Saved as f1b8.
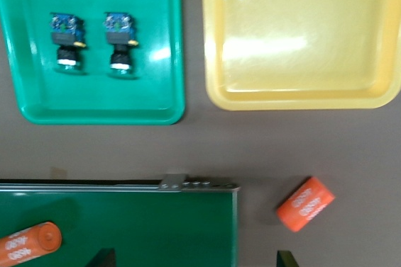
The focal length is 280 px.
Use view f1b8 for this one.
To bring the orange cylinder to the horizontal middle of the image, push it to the right.
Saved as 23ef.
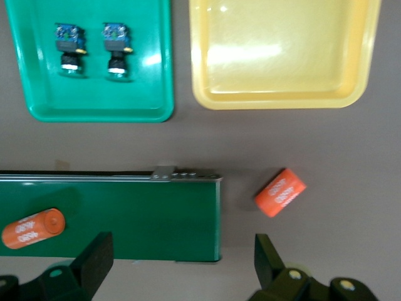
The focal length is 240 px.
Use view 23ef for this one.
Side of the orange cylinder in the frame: left.
